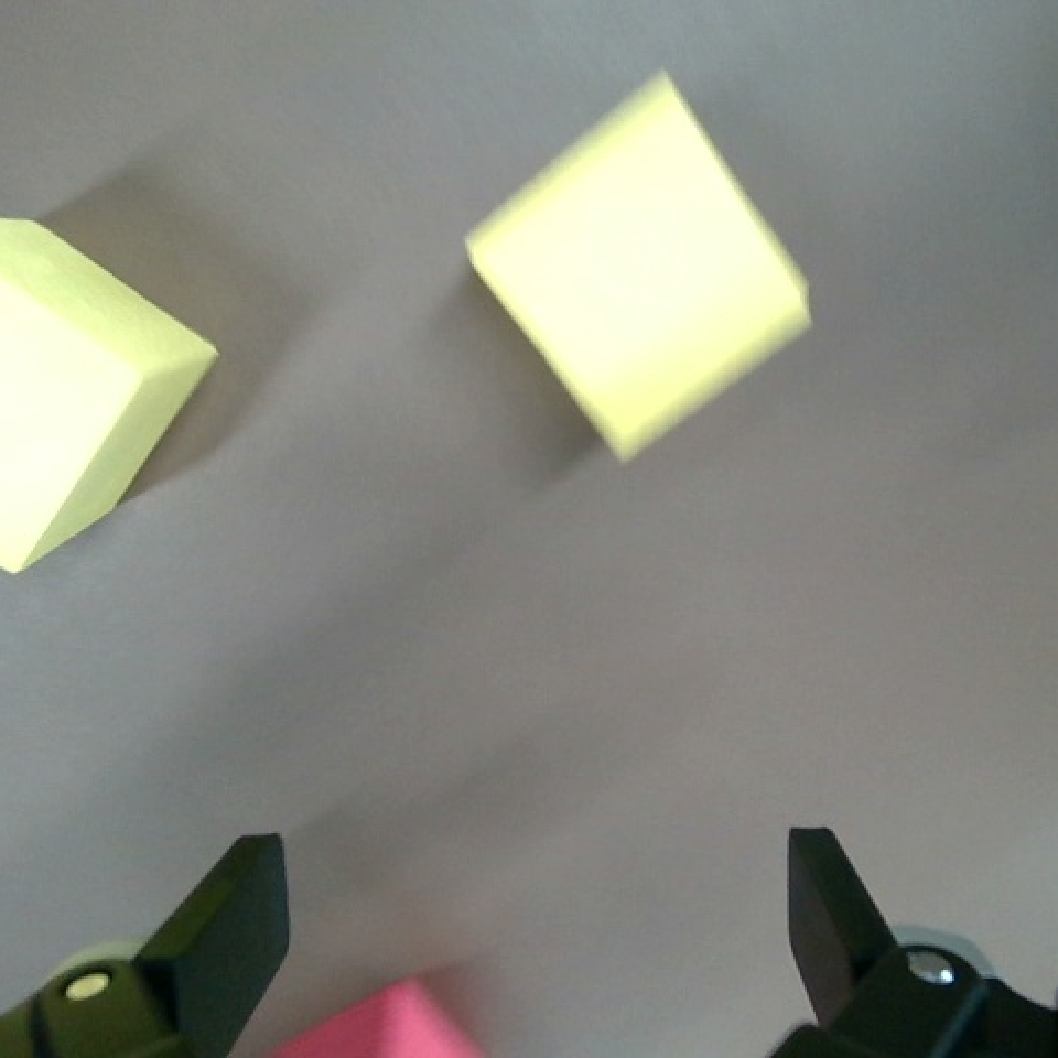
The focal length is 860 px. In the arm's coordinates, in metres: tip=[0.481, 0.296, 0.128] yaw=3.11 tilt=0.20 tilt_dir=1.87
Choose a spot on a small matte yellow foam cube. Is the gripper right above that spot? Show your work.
Small matte yellow foam cube: at (38, 380)
Going straight down, the gripper lands at: (531, 594)
Offset right in the picture ≈ -0.112 m
Offset up in the picture ≈ 0.083 m
Picture right, in the arm's axes = (cos(yaw), sin(yaw)) = (cos(3.11), sin(3.11)) = (-1.000, 0.032)
Picture up, in the arm's axes = (-sin(yaw), cos(yaw)) = (-0.032, -1.000)
Move = offset right × picture right + offset up × picture up = -0.112 × (-1.000, 0.032) + 0.083 × (-0.032, -1.000) = (0.109, -0.087) m
Target = tip + move = (0.481, 0.296) + (0.109, -0.087) = (0.590, 0.209) m
Distance to move = √(0.109² + (-0.087)²) = 0.139 m
Lined up (within 0.02 m)? 0.139 ≥ 0.02, so no
